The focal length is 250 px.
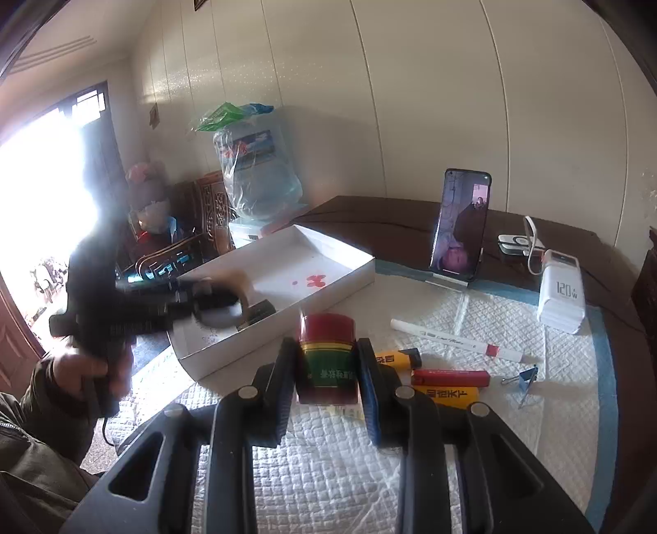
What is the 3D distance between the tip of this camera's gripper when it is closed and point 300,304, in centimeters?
18.1

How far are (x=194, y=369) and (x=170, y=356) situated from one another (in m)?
0.086

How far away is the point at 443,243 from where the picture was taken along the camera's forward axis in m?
0.336

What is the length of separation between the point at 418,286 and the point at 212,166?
4.743 ft

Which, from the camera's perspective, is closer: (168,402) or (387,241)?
(168,402)

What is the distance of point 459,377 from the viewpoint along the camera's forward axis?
199 millimetres

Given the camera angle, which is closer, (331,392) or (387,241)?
(331,392)

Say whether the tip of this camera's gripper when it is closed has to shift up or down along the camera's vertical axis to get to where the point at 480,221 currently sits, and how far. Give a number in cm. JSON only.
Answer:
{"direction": "up", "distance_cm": 11.3}

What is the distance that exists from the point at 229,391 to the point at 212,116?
2.766ft

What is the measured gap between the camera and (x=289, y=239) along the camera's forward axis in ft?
1.778

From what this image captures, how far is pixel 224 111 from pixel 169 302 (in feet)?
2.570

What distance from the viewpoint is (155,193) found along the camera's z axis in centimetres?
188.2

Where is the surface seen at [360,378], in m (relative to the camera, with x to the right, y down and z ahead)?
(0.015, 0.044, 0.101)

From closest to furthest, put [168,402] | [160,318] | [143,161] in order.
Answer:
[160,318] → [168,402] → [143,161]

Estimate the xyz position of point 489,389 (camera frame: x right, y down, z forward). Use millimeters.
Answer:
(158, 109, 190)

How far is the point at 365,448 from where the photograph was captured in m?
0.174

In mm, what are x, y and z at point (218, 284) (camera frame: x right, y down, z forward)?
(-92, 7, 201)

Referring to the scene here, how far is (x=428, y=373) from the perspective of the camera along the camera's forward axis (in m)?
0.211

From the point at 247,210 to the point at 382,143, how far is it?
1.700 feet

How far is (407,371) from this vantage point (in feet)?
0.750

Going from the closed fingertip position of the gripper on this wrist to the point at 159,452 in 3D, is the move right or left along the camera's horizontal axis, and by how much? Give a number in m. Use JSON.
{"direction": "left", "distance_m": 0.048}

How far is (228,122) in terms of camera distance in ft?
2.237

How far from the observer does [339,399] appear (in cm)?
10.2

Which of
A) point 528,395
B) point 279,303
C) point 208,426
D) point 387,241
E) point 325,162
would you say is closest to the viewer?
point 208,426

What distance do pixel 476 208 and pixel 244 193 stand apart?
0.751m

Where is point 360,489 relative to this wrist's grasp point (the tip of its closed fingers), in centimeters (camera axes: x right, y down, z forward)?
(2.5, 12.8, 1.4)
